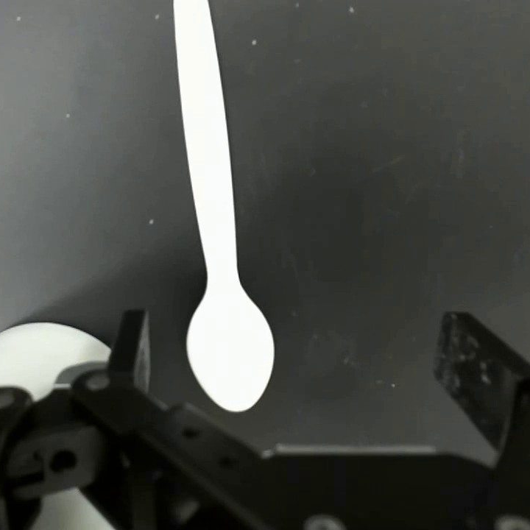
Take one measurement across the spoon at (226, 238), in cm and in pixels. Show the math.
Physical size: about 12.7 cm
Endpoints: (219, 61), (233, 412)
Apparent size = sqrt((233 - 219)^2 + (412 - 61)^2) = 351 px
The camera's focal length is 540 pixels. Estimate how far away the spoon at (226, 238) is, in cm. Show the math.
Distance from the camera = focal length * physical size / apparent size = 540 * 12.7 / 351 = 19.5 cm
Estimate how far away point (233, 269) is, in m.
0.190
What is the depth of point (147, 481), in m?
0.095
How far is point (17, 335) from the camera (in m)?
0.194
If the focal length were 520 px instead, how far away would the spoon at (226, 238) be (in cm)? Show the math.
Distance from the camera = focal length * physical size / apparent size = 520 * 12.7 / 351 = 18.8 cm
